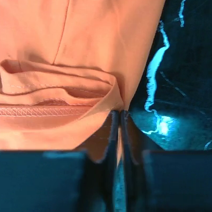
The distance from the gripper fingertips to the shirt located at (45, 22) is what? 80 millimeters
